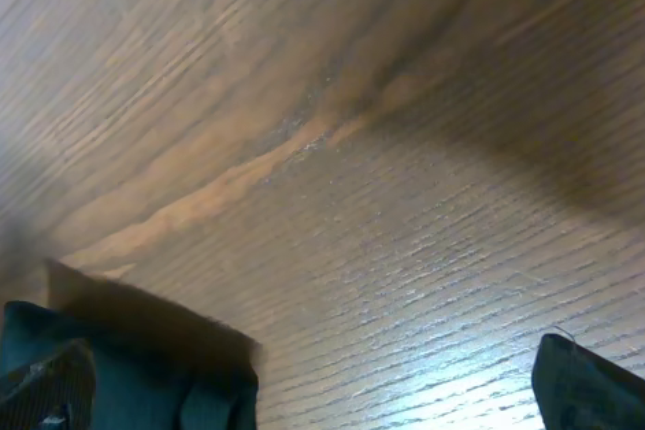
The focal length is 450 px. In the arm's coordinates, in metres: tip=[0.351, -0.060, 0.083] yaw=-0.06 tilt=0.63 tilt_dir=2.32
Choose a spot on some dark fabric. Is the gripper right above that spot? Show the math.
Dark fabric: pixel (173, 411)
Spot straight below the gripper: (422, 295)
Gap right in the image ≈ -0.112 m
Gap up in the image ≈ -0.063 m
Image right, in the arm's axes = (cos(yaw), sin(yaw)) = (cos(-0.06), sin(-0.06)) = (0.998, -0.060)
Image up, in the arm's axes = (-sin(yaw), cos(yaw)) = (0.060, 0.998)
Move = gap right * image right + gap up * image up = -0.112 * (0.998, -0.060) + (-0.063) * (0.060, 0.998) = (-0.116, -0.056) m
New position = tip + move = (0.351, -0.060) + (-0.116, -0.056) = (0.235, -0.116) m
Length of the move = sqrt((-0.116)^2 + (-0.056)^2) = 0.129 m
Lined up (within 0.02 m)? 0.129 >= 0.02, so no
